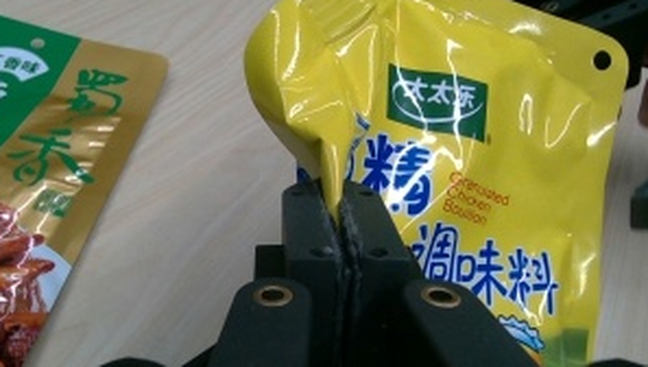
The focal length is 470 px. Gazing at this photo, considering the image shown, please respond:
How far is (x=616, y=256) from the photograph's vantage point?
0.272m

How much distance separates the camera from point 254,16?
37.2 centimetres

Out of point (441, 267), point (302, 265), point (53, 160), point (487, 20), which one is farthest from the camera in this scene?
point (53, 160)

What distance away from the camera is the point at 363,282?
3.14 inches

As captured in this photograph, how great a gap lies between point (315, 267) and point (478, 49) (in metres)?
0.092

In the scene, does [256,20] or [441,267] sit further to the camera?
[256,20]

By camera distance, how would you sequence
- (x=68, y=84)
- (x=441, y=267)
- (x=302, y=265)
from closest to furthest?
(x=302, y=265), (x=441, y=267), (x=68, y=84)

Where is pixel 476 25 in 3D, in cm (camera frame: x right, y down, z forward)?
(4.5, -4.7, 14.4)

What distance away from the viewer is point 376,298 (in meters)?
0.081

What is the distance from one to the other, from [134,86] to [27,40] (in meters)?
0.076

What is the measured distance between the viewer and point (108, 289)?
192 millimetres

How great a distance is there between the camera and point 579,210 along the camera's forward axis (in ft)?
0.498

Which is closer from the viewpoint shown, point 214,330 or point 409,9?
point 409,9

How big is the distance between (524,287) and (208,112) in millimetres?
207

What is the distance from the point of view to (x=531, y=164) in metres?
0.144

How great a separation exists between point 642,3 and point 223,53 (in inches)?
9.37

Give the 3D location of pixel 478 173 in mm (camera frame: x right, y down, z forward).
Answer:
(42, -3, 133)

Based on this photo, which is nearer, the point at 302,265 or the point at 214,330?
the point at 302,265

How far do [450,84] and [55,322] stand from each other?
0.555 ft

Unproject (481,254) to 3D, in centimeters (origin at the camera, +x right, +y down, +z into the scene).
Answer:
(4.1, 1.9, 12.9)

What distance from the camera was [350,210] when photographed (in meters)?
0.096

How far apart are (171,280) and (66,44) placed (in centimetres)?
17.9

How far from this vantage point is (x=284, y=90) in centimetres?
10.5
